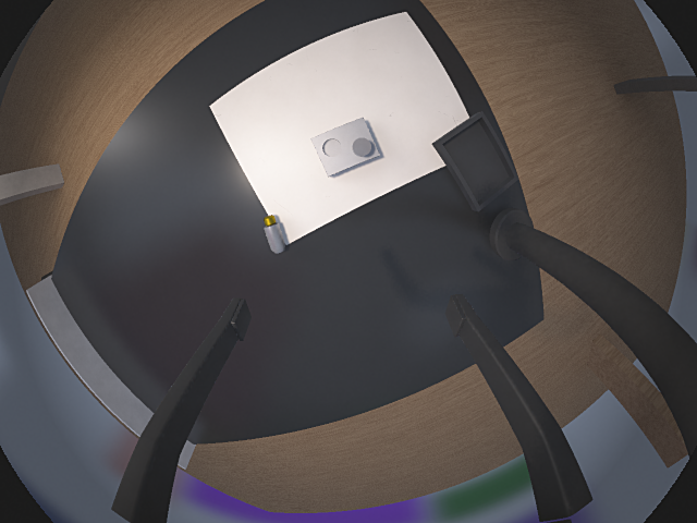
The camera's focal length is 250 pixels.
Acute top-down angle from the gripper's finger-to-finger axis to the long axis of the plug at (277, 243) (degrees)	77°
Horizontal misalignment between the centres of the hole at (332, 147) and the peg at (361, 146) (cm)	4 cm
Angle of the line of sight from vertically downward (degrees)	21°
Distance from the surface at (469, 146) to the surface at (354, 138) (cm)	18 cm
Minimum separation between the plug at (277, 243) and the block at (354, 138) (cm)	9 cm
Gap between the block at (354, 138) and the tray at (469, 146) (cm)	8 cm
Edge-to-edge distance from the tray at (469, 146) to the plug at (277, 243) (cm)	25 cm
